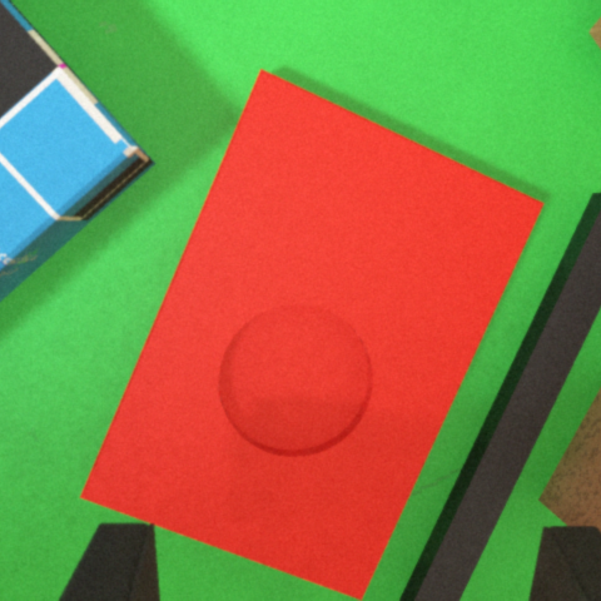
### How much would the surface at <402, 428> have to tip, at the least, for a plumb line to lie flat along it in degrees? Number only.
90

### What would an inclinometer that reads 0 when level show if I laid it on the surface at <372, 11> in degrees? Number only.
0

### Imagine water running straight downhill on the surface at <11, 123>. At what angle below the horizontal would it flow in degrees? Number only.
0

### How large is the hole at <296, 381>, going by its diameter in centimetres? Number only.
3.0

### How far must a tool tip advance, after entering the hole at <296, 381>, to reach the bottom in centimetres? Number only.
0.4

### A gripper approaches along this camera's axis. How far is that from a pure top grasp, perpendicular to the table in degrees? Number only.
9

